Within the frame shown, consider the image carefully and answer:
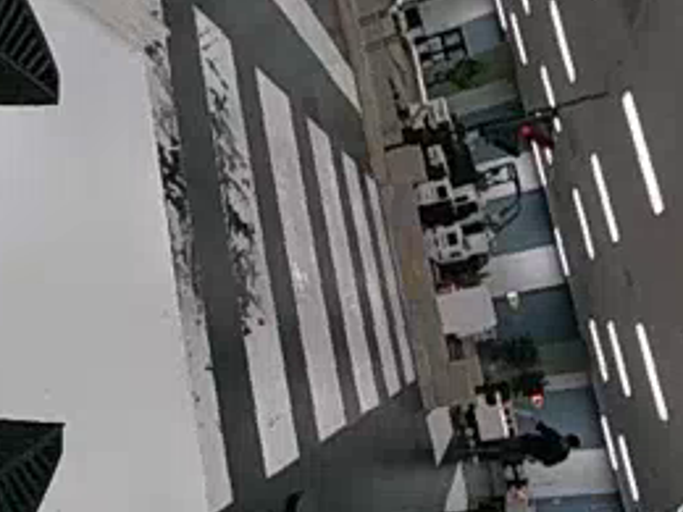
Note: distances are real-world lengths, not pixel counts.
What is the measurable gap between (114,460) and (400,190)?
7536 mm

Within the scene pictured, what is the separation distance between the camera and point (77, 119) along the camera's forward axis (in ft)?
1.743

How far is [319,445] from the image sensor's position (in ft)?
10.270

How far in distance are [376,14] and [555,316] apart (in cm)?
1020.0

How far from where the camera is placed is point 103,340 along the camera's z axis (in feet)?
1.633

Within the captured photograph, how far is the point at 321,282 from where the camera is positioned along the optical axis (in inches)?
150.10

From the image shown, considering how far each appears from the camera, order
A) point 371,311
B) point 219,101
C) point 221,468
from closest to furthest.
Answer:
point 221,468 < point 219,101 < point 371,311

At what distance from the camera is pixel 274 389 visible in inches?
106.93

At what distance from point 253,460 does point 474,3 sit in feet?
48.733

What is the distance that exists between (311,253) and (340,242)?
758mm

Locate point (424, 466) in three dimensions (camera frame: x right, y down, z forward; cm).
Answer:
(80.5, 209.9, 579.5)

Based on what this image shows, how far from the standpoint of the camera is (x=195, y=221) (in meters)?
2.315

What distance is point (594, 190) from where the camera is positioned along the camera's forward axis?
928.1 cm

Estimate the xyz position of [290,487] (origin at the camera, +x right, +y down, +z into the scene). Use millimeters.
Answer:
(-244, 1080, 2640)

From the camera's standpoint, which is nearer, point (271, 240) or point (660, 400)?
point (271, 240)

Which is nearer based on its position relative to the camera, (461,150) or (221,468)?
(221,468)

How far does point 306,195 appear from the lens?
3.871m

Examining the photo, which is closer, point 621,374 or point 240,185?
point 240,185

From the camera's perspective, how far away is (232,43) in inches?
125.07

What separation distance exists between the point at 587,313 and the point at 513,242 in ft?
9.882

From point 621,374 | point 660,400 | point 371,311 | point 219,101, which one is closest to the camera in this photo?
point 219,101

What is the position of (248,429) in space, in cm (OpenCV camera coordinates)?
(-39.8, 73.4, 237.7)

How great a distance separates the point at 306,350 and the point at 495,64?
524.63 inches
